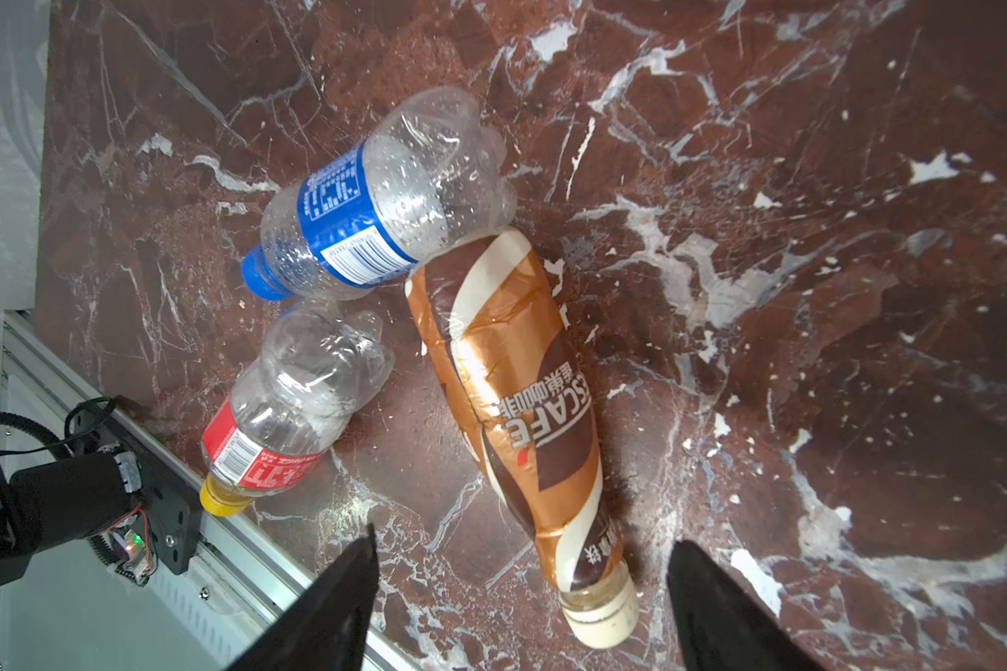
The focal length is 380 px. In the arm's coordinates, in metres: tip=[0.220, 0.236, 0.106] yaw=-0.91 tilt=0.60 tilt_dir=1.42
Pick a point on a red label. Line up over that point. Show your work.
Red label: at (252, 467)
Where the gripper would land: (574, 477)
Gap right in the picture ≈ -0.170 m
Gap up in the picture ≈ -0.017 m, ignoring height (the point only appears above the landing spot because of the viewpoint)
Picture right, in the arm's axes = (cos(yaw), sin(yaw)) = (cos(-0.91), sin(-0.91)) = (0.614, -0.790)
Picture up, in the arm's axes = (-sin(yaw), cos(yaw)) = (0.790, 0.614)
Move = gap right × picture right + gap up × picture up = -0.170 × (0.614, -0.790) + (-0.017) × (0.790, 0.614) = (-0.118, 0.124) m
New position = tip + move = (0.220, 0.236) + (-0.118, 0.124) = (0.102, 0.360) m
Distance to move = √((-0.118)² + 0.124²) = 0.171 m
Lined up before moving (within 0.02 m)? 0.171 ≥ 0.02, so no
